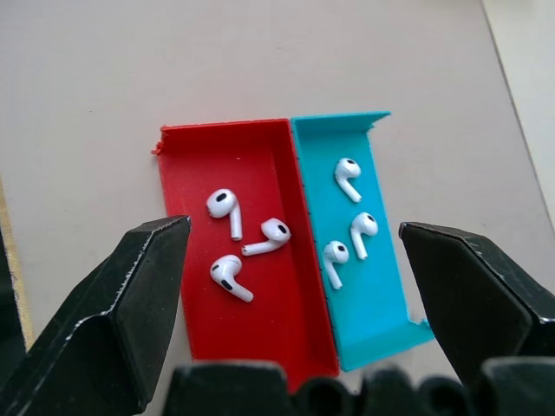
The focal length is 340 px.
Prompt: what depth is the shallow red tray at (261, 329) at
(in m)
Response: 0.201 m

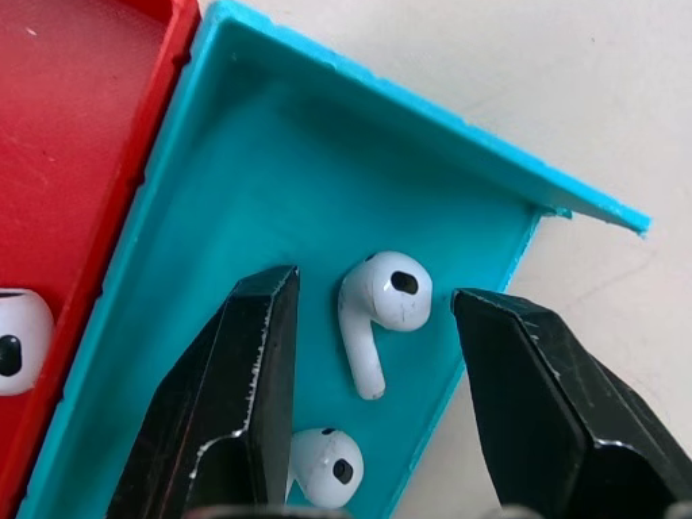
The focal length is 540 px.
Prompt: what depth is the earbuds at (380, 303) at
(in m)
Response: 0.098 m

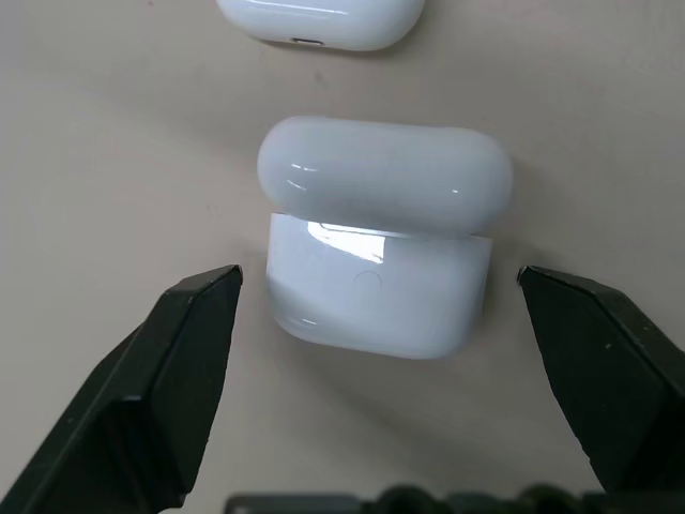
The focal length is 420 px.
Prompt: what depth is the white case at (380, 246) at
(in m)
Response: 0.086 m

